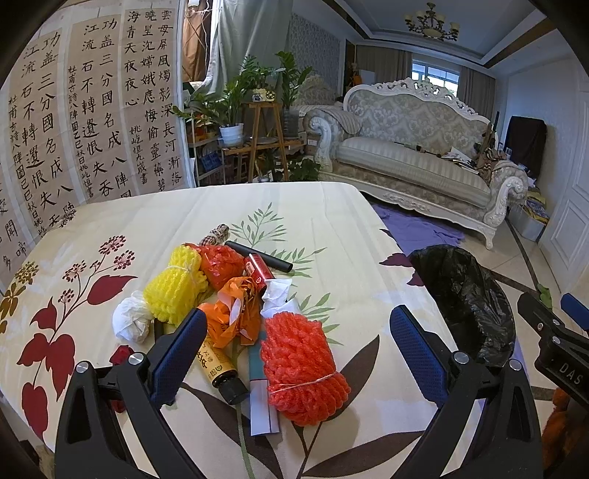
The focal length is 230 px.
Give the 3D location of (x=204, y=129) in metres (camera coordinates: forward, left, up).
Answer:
(1.331, 0.651, 0.828)

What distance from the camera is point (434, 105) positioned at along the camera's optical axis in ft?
5.127

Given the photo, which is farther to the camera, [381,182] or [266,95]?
[381,182]

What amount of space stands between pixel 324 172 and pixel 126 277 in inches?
68.49

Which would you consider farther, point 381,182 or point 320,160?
point 320,160

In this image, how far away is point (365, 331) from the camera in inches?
7.74

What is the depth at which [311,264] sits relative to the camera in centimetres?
26.9

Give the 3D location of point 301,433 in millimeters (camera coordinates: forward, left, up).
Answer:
(124, -3, -136)

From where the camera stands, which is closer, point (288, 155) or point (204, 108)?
point (204, 108)

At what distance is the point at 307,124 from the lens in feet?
5.397

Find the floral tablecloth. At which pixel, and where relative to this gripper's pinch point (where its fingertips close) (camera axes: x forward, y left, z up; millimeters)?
(331, 217), offset (223, -55, 82)

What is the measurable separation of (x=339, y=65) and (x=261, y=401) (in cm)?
537.3

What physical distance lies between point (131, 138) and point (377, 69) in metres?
5.571

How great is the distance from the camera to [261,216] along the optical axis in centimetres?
35.4

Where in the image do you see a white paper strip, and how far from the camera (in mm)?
(262, 409), 131 mm

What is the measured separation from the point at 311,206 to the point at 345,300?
0.663 feet

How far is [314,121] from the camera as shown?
5.245 feet

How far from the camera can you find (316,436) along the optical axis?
12.2 cm

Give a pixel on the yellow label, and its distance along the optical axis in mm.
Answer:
[217, 363], 147 mm

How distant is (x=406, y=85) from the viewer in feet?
5.435

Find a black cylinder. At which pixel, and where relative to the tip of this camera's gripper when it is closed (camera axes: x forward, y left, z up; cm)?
(274, 261), offset (13.1, 2.7, 1.9)
